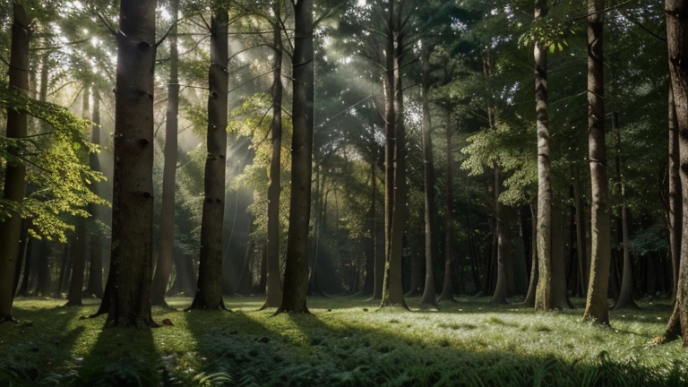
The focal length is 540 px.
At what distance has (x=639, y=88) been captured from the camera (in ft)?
56.3

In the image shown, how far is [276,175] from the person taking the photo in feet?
59.7

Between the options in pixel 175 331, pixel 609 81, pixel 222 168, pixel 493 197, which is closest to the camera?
pixel 175 331

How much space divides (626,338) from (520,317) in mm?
3357

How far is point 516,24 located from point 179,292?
32.1 metres

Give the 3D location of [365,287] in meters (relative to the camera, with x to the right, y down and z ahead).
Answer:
(1.47, 6.53, 37.72)

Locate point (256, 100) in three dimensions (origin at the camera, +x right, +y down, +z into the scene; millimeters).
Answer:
(-2887, -3064, 17859)

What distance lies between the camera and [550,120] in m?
18.1

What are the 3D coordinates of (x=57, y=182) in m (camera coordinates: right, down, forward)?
(-5.59, -0.22, 10.56)

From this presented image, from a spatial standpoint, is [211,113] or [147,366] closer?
[147,366]

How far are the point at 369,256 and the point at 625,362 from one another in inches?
1345

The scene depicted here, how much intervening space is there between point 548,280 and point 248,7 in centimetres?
1065

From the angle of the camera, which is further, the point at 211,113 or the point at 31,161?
the point at 211,113

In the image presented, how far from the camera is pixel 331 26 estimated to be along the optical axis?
19.5 m

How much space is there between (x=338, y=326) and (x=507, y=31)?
515 inches

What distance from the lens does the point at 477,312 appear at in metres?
16.6

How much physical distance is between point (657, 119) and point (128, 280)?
13.9 meters

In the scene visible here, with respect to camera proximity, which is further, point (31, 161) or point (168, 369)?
point (31, 161)

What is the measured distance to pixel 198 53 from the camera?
19.5 metres

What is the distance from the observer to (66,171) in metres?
10.5

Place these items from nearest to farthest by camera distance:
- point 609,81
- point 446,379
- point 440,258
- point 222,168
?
point 446,379
point 222,168
point 609,81
point 440,258

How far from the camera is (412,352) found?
691cm

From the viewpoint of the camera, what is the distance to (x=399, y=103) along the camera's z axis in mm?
18531
